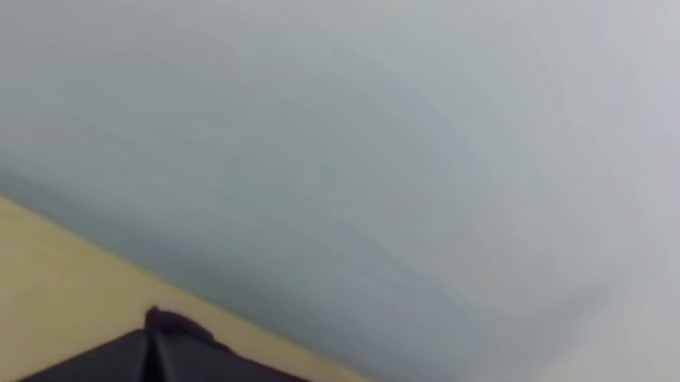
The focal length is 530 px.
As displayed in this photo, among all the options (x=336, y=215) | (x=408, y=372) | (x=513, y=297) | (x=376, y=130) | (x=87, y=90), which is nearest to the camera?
(x=87, y=90)

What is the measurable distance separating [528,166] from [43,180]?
0.405 metres

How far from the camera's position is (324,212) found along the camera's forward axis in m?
0.438

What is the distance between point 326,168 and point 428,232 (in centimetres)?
12.2

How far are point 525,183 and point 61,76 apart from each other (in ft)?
1.255

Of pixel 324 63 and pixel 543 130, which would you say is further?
pixel 543 130

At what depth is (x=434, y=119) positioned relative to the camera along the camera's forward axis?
38.9cm

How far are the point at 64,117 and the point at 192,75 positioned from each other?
0.103 m

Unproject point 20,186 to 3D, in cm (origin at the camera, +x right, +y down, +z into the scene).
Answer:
(-25.8, -0.5, 37.2)

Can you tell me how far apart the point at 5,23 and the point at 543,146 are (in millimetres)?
418

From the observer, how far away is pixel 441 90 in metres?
0.372

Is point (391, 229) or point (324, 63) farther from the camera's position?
point (391, 229)

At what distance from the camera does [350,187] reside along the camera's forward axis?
1.391 ft

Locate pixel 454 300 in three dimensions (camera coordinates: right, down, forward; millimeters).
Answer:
(126, 111, 544)

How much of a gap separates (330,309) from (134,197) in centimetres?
23.3

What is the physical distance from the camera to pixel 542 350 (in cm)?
65.0

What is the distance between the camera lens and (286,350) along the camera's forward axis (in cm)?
49.3

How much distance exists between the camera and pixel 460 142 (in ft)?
1.329

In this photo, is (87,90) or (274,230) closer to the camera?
(87,90)

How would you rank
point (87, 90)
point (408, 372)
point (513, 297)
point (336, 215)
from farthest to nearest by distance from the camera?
point (408, 372), point (513, 297), point (336, 215), point (87, 90)

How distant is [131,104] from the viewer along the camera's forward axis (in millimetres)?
343

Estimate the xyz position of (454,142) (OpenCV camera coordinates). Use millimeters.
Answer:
(91, -37, 405)

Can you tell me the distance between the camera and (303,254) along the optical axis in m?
0.469
